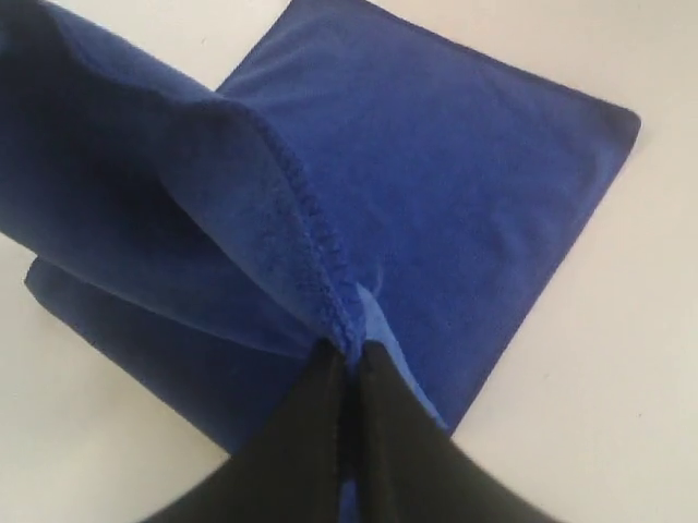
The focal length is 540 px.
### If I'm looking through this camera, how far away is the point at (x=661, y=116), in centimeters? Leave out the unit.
38.6

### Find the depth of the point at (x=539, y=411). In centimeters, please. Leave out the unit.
32.5

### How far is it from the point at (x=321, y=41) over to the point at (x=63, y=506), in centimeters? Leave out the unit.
38.0

